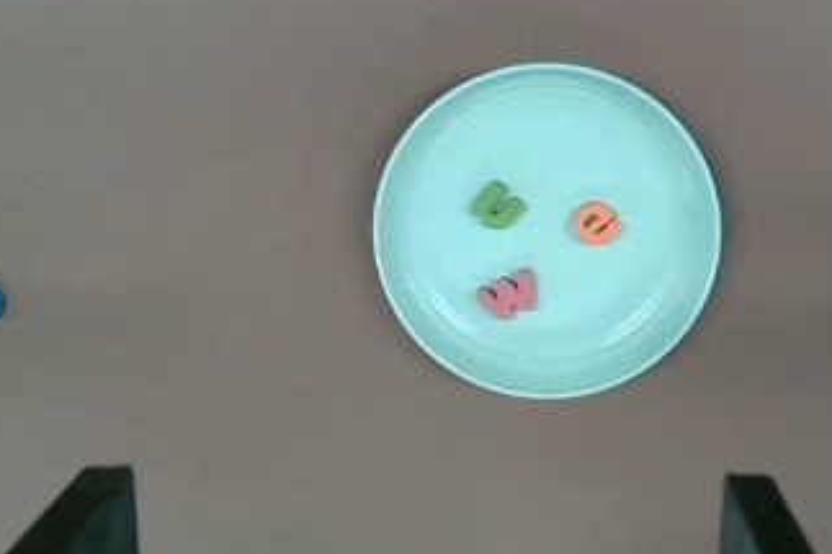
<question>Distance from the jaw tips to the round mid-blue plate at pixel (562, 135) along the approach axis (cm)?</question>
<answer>42 centimetres</answer>
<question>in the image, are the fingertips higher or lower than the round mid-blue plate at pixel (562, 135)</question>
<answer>lower</answer>
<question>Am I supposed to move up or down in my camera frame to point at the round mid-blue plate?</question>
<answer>up</answer>
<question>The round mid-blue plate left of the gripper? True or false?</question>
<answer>false</answer>
